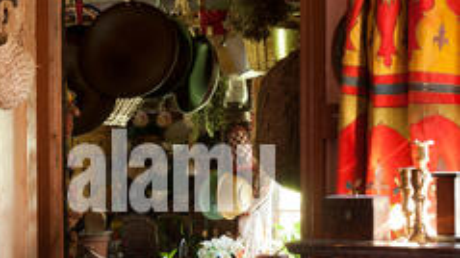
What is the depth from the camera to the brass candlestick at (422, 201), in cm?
325.0
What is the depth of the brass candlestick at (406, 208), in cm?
328.7
